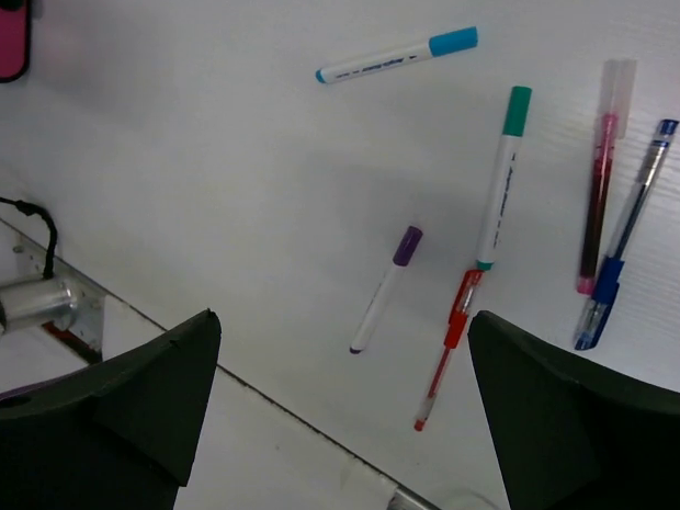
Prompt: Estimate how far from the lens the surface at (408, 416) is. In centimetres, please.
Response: 36.3

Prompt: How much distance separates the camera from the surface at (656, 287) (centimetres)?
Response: 25.5

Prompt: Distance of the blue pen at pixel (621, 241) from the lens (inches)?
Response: 10.1

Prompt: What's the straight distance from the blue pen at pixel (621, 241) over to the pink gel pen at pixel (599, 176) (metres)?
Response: 0.043

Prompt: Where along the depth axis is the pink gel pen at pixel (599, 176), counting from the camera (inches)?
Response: 10.1

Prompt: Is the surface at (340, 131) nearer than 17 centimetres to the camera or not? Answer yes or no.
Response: no

